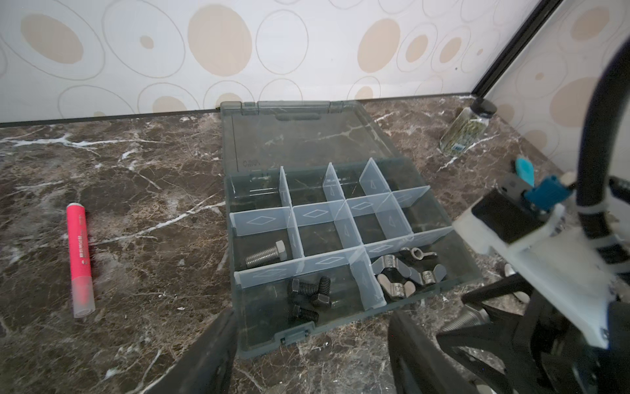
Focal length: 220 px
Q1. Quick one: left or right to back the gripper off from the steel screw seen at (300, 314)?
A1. right

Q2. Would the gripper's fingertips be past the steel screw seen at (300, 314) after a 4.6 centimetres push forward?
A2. no

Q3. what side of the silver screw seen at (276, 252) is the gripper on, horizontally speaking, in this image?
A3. right

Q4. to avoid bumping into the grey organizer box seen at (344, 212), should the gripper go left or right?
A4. left

